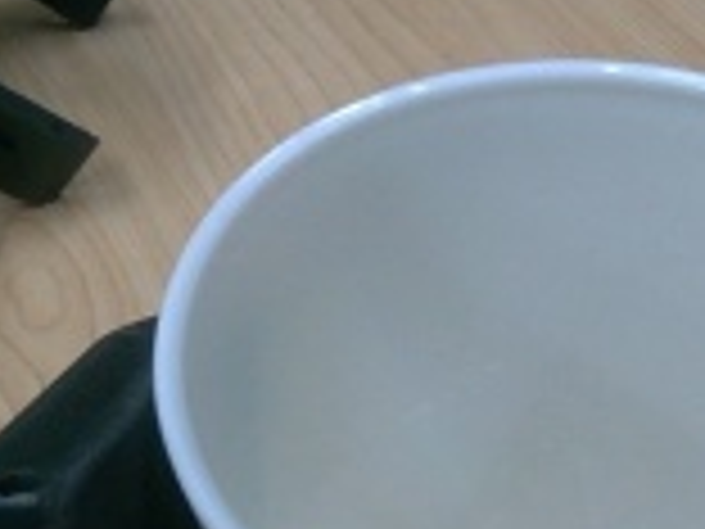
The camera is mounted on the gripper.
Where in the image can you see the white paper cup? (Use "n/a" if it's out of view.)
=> (x=621, y=463)
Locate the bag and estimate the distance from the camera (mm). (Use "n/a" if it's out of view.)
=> n/a
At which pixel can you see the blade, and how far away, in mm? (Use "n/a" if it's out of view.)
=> n/a
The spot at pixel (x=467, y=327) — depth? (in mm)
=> 114mm
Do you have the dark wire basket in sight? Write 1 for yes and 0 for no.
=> 0
